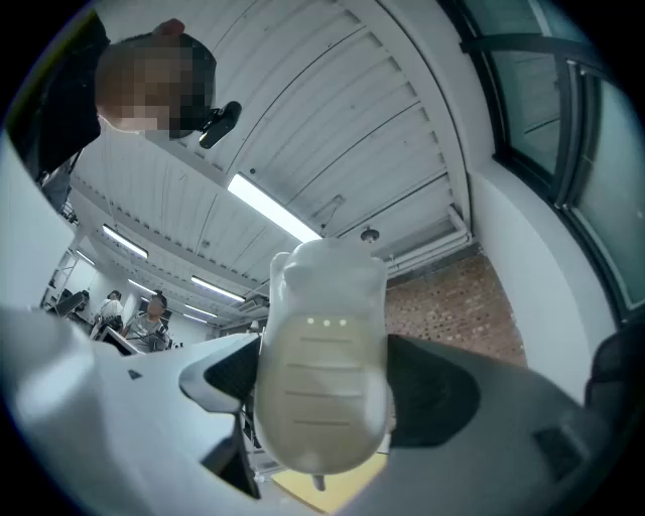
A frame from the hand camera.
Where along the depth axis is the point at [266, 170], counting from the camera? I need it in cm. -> 129.1 cm
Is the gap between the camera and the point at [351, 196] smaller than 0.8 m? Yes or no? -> No
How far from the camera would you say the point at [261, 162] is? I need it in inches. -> 48.2 in
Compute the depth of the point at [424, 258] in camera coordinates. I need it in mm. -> 1721 mm
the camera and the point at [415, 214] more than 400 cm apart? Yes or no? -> No
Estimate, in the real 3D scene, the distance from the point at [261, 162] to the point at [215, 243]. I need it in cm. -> 156.0 cm
